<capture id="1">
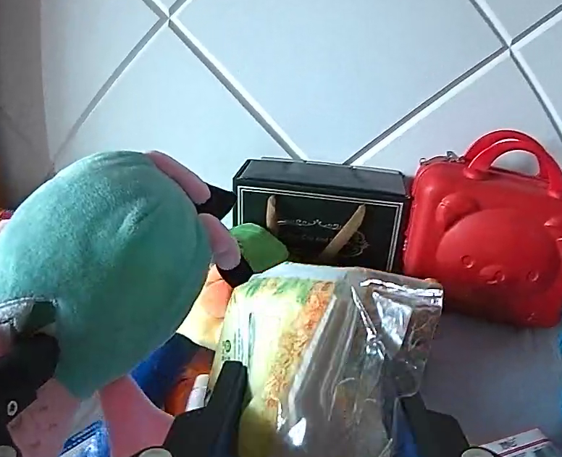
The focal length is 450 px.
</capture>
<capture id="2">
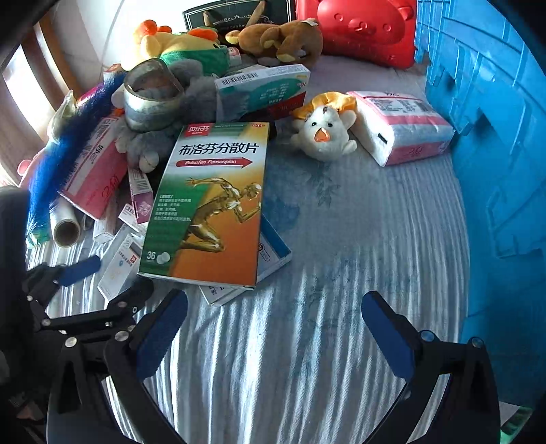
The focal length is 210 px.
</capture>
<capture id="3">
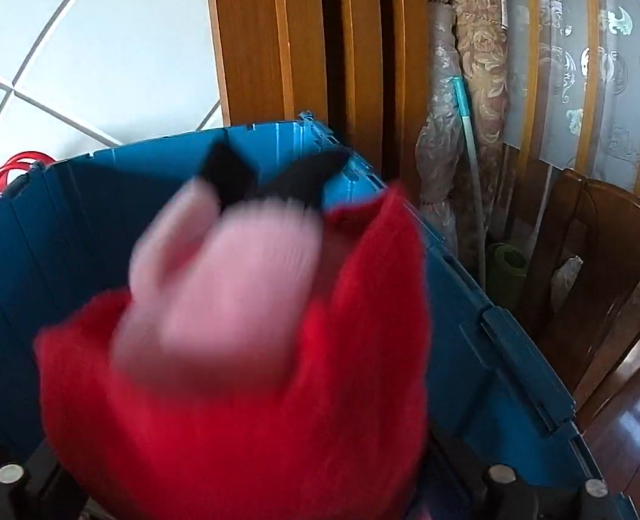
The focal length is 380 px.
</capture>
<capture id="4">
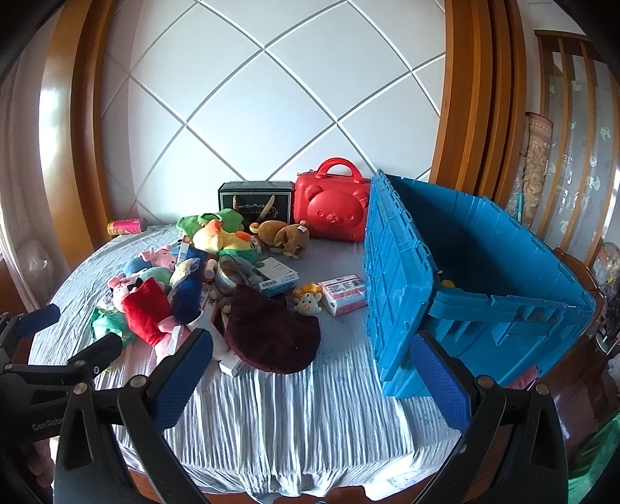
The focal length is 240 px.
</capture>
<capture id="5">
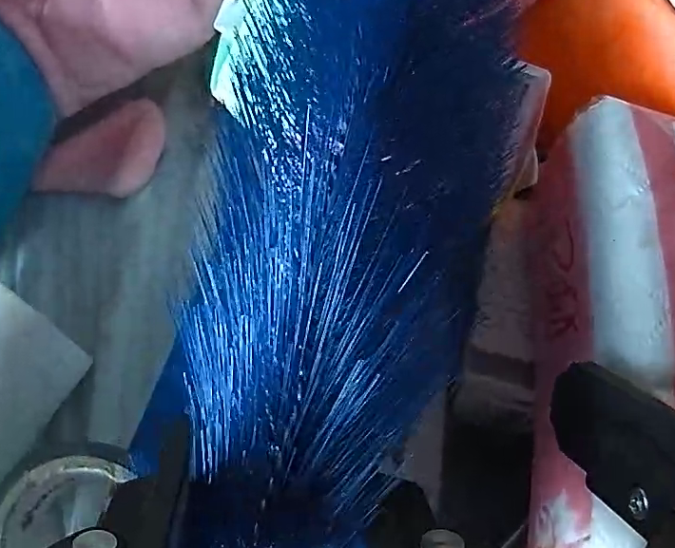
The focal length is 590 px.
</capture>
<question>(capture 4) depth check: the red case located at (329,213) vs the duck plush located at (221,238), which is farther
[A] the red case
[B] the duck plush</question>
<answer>[A] the red case</answer>
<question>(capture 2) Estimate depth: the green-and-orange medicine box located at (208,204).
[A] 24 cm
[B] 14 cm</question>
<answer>[B] 14 cm</answer>
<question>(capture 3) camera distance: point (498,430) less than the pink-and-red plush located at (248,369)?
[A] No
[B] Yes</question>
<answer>[A] No</answer>
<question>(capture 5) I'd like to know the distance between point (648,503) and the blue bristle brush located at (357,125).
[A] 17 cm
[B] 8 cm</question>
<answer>[B] 8 cm</answer>
